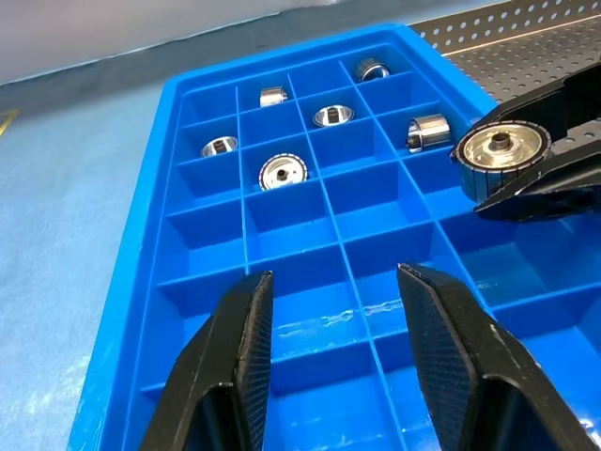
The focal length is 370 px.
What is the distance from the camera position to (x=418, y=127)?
0.243 m

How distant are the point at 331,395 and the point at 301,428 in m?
0.020

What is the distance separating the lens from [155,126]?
276mm

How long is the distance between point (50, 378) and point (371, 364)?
0.662 ft

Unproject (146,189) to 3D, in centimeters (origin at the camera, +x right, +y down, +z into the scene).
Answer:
(-9.4, -2.3, 22.4)

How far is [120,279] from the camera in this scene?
17.3 centimetres

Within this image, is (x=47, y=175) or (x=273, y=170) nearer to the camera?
(x=273, y=170)

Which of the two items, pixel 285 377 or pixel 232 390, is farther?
pixel 285 377

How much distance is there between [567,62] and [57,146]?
557mm

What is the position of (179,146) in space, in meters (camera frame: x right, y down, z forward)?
(-0.091, -0.062, 0.277)

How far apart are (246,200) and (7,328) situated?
0.205 m

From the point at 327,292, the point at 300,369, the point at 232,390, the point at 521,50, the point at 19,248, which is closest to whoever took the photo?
the point at 232,390

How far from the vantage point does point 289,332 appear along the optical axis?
8.00 inches

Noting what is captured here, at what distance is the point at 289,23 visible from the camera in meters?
0.584

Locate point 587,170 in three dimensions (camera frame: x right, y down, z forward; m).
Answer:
(0.101, -0.020, 0.128)

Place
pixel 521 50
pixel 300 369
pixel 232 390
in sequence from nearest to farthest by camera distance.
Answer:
pixel 232 390, pixel 300 369, pixel 521 50

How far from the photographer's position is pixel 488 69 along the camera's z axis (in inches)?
14.69

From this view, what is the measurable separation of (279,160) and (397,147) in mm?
90

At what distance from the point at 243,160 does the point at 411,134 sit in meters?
0.117

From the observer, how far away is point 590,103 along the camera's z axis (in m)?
0.175

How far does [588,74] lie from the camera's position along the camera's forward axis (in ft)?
0.555

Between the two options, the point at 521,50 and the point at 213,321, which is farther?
the point at 521,50

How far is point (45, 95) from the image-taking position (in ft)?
1.764
